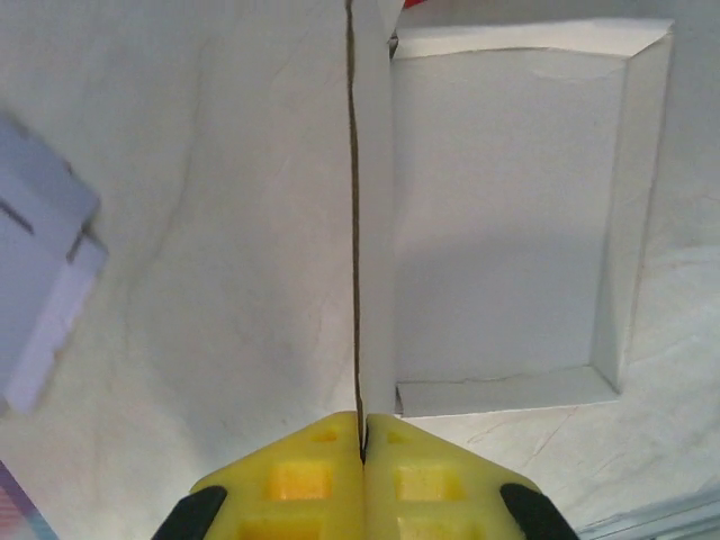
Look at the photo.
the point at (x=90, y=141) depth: 37 cm.
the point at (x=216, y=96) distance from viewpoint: 32 cm.
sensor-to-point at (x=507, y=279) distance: 28 cm.
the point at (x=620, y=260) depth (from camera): 26 cm.
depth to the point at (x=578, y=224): 26 cm.
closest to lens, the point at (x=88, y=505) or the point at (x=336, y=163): The point at (x=336, y=163).
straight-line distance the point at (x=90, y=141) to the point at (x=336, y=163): 22 cm.
